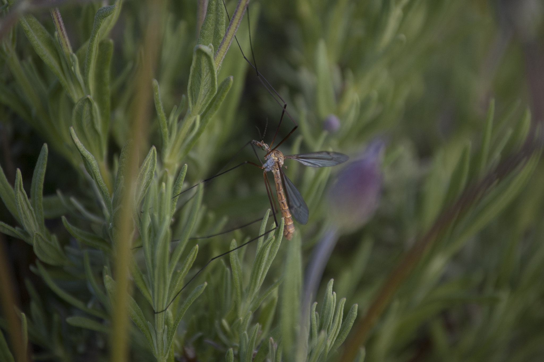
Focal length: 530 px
Query: How far off is the blurred purple flower at (345,214) from whoever took this picture?
Result: 12.7 centimetres
Query: the depth at the surface at (398,66)?
Result: 17.8 centimetres
Query: Which is the closer of the two, the surface at (372,84) or the narrow pointed leaf at (39,185)?
Result: the narrow pointed leaf at (39,185)
Query: What is the distance between the green plant leaf at (290,293) and the narrow pointed leaf at (39,185), measured point to point?
Result: 5.7 centimetres
Query: From the camera, how far is the green plant leaf at (290,293)?
Result: 10.6 centimetres
Query: Can you see whether the surface at (492,264) or the surface at (41,101) is farther from the camera?
Result: the surface at (492,264)
Query: From the surface at (372,84), how far is the blurred purple flower at (345,214)?
Result: 5.6 centimetres
